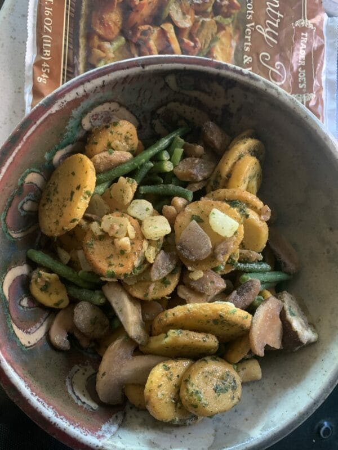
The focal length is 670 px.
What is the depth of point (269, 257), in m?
0.349
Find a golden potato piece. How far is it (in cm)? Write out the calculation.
Pixel: (205, 320)
Edges: (154, 319), (250, 321)
Apparent span = sqrt((250 - 154)^2 + (321 - 319)^2) = 96 px
Real span: about 4.3 cm
Depth = focal length * real span / apparent span = 670 * 4.3 / 96 = 30.0 cm
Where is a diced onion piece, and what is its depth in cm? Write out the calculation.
Pixel: (222, 223)
Edges: (210, 213), (234, 232)
Apparent span = sqrt((234 - 210)^2 + (232 - 213)^2) = 31 px
Real span: about 1.4 cm
Depth = focal length * real span / apparent span = 670 * 1.4 / 31 = 30.3 cm
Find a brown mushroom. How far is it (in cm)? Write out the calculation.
Pixel: (122, 370)
Edges: (98, 396), (136, 343)
Apparent span = sqrt((136 - 98)^2 + (396 - 343)^2) = 65 px
Real span: about 3.0 cm
Depth = focal length * real span / apparent span = 670 * 3.0 / 65 = 30.9 cm
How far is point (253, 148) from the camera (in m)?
0.339
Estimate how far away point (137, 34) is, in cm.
40.7
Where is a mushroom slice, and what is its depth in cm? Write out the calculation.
Pixel: (127, 311)
Edges: (109, 282), (146, 343)
Apparent span = sqrt((146 - 109)^2 + (343 - 282)^2) = 71 px
Real span: about 3.3 cm
Depth = focal length * real span / apparent span = 670 * 3.3 / 71 = 31.1 cm
